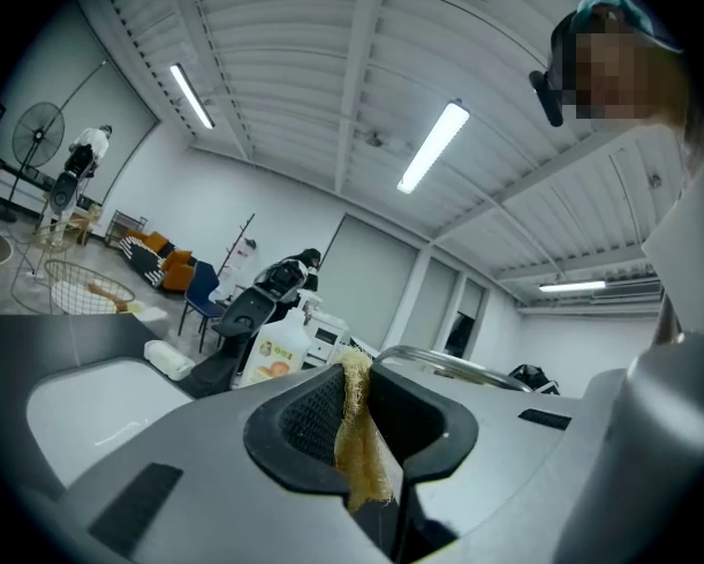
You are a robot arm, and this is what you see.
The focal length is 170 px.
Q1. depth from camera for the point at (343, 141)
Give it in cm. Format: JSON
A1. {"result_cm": 172.0}

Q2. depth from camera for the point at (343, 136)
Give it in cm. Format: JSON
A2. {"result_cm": 165.1}

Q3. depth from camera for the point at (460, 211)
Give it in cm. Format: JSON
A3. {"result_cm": 224.3}

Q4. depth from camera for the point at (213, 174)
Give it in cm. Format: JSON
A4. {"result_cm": 262.3}

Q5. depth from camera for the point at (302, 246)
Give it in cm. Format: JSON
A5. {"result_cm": 288.2}

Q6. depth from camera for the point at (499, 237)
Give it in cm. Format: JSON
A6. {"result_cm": 223.2}

